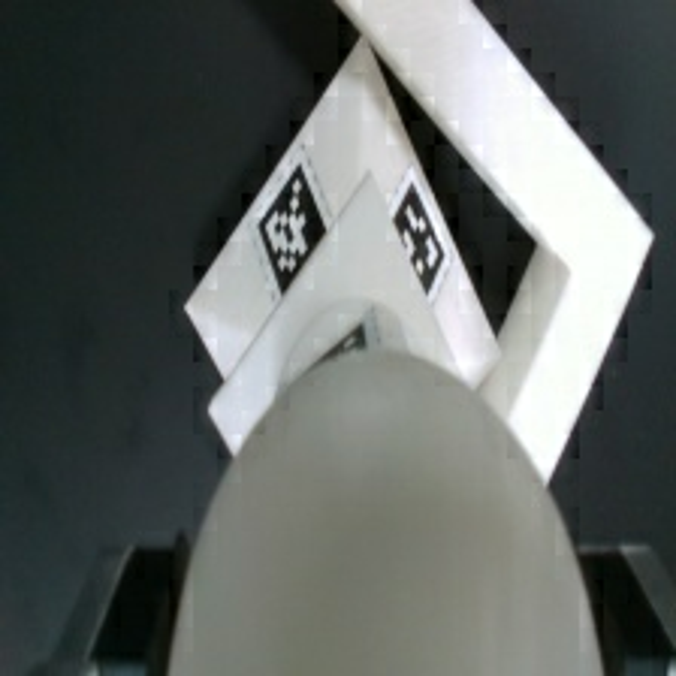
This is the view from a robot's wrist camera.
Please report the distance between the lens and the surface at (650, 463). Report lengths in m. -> About 0.196 metres from the camera.
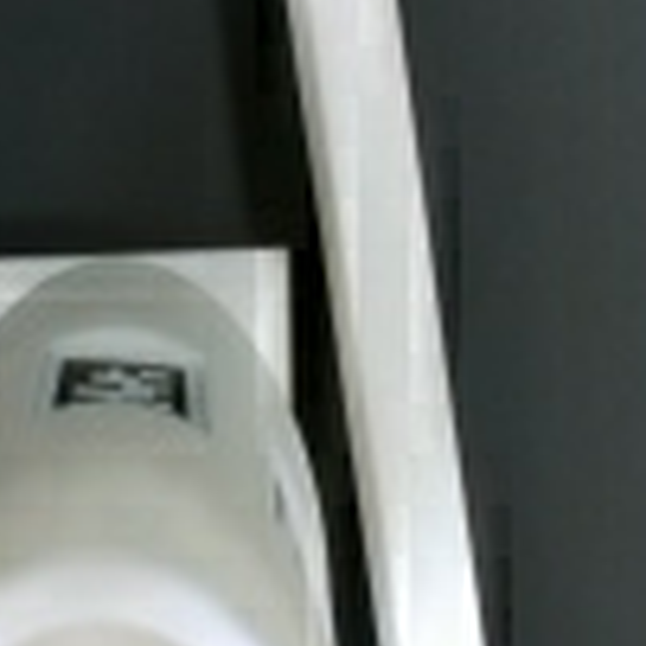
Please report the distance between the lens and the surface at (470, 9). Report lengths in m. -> About 0.267 metres from the camera.
